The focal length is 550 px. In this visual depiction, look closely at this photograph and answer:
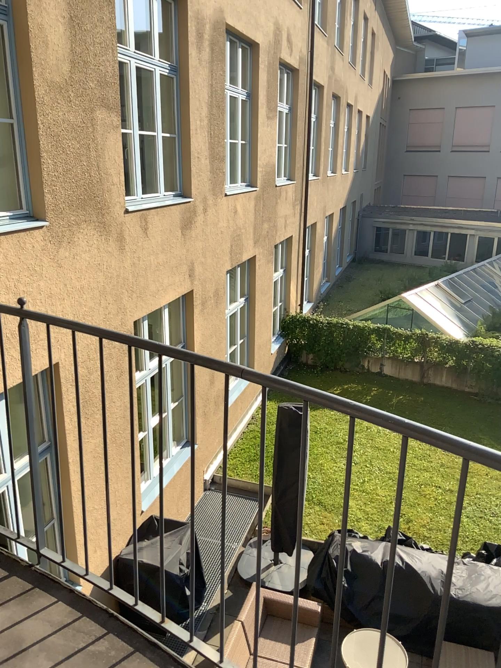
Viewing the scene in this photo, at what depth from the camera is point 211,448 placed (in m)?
1.53

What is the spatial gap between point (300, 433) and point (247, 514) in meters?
0.32

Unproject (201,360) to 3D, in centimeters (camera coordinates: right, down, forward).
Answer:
(-14, 8, 153)

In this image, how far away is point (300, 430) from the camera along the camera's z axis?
53.1 inches

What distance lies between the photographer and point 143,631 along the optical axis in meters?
1.85

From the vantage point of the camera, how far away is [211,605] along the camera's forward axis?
5.47 ft

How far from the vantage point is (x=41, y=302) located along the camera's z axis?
4.93 meters

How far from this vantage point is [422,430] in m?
1.06

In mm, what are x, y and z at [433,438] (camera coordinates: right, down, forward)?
(335, 196, 1025)

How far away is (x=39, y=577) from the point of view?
2.09m

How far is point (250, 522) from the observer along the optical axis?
150 cm

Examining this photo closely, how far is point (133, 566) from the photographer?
1.89 meters

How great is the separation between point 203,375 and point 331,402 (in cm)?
43

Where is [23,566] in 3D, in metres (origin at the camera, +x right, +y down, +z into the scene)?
(-0.88, 0.90, 2.14)
